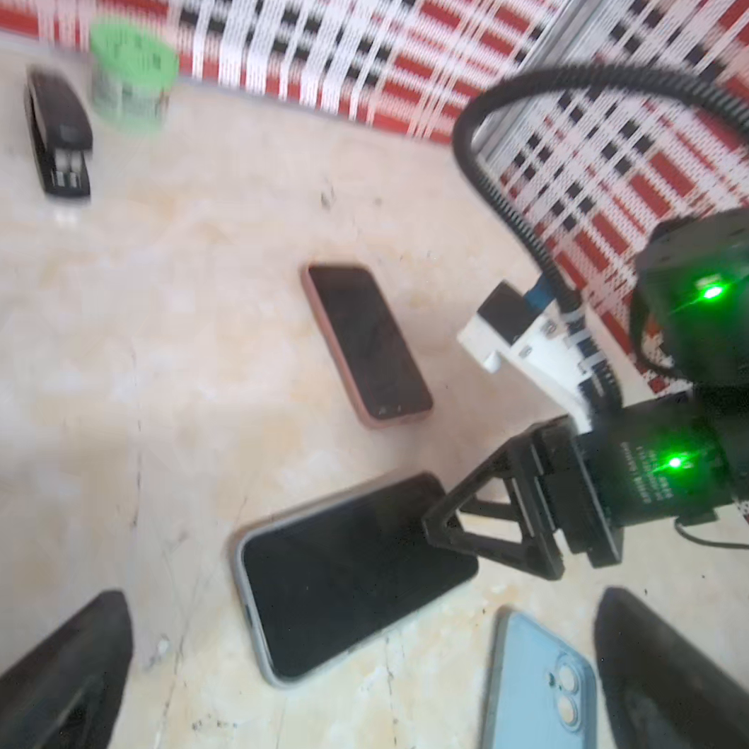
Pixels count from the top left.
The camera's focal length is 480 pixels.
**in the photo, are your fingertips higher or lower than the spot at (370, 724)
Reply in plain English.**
In the photo, the fingertips appear higher than the spot at (370, 724).

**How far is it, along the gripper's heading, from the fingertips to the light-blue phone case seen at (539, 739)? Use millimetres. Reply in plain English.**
I'd say 94 millimetres.

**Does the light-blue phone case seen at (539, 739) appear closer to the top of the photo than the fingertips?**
No.

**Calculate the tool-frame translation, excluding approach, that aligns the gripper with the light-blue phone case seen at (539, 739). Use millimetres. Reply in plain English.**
Move 107 millimetres right and 236 millimetres down.

